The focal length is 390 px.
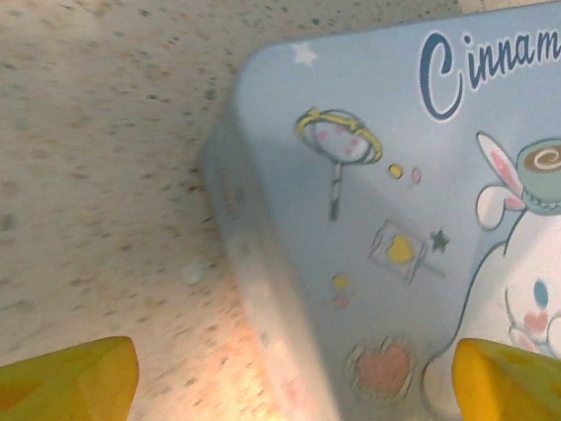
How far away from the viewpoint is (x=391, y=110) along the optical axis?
94 millimetres

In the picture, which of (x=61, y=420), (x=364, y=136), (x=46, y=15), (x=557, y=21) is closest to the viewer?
(x=61, y=420)

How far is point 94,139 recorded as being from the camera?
0.461ft

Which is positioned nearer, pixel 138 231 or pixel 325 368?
pixel 325 368

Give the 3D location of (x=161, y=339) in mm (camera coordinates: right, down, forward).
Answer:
(-44, 48, 142)

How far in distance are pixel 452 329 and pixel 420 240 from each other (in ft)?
0.08

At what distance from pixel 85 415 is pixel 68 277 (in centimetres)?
7.3

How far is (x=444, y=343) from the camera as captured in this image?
0.09 metres

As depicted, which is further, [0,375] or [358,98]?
[358,98]

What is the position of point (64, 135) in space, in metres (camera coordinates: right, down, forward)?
(-0.076, -0.026, 0.137)

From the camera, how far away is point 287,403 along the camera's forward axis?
0.464 feet

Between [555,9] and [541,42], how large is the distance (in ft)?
0.05

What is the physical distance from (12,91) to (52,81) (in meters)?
0.01

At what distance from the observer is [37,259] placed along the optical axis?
131mm

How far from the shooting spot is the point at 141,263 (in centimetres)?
14.2

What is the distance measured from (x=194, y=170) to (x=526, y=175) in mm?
113

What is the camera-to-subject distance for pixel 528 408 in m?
0.06

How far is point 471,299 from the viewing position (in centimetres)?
9.8

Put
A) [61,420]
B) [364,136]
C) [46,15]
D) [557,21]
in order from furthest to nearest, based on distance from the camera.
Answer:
[46,15]
[557,21]
[364,136]
[61,420]

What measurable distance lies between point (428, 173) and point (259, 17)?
113 millimetres

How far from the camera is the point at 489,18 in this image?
0.355 ft

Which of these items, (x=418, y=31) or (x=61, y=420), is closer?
(x=61, y=420)

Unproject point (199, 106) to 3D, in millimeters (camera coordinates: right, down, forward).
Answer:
(-32, -42, 155)
